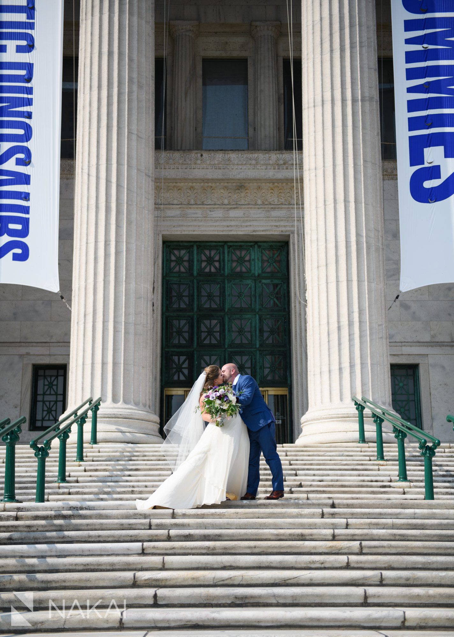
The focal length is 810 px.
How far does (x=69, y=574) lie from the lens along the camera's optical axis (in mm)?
8469

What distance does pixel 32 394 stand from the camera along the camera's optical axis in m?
21.6

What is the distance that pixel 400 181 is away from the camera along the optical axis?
15703mm

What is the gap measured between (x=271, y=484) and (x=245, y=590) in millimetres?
3851

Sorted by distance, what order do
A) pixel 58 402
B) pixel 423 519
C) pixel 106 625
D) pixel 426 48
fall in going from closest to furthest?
pixel 106 625, pixel 423 519, pixel 426 48, pixel 58 402

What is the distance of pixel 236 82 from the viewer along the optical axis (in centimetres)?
2416

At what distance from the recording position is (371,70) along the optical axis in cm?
1691

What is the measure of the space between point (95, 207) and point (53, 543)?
8.78 m

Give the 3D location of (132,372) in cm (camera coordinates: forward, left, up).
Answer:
(1598, 187, -106)

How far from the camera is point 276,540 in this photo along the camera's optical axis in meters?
9.28

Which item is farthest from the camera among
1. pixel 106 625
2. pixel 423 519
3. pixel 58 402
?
pixel 58 402

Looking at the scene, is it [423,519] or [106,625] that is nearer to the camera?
[106,625]

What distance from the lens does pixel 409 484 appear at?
11906 millimetres

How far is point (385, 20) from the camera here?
79.5 feet

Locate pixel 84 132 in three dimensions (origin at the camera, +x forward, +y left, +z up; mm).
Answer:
(16984, 2980, 3896)

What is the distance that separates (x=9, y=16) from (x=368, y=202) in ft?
27.2

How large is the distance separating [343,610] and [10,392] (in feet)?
50.4

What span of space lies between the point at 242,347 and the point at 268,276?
2108 millimetres

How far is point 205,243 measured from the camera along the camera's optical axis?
2269 centimetres

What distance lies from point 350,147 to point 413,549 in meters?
9.55

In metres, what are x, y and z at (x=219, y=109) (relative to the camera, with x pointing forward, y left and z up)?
(23.91, 0.21, 6.18)

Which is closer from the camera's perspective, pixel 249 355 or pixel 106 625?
pixel 106 625
